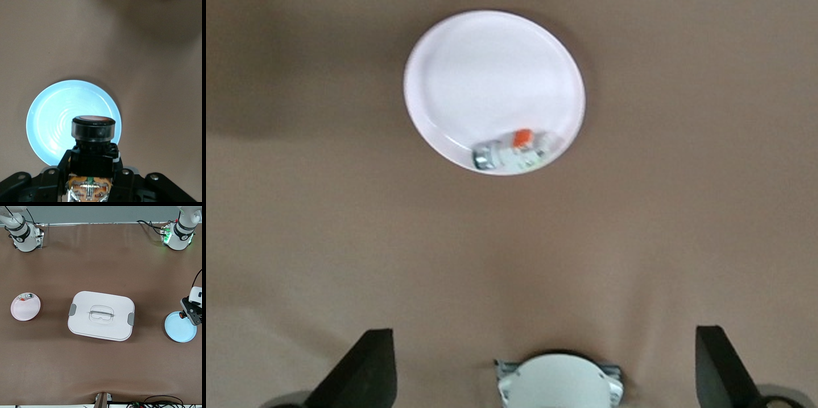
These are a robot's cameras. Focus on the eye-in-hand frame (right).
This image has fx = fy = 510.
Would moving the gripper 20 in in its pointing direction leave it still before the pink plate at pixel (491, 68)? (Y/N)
N
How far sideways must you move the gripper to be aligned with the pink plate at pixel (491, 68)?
Close to 7.6 cm left.
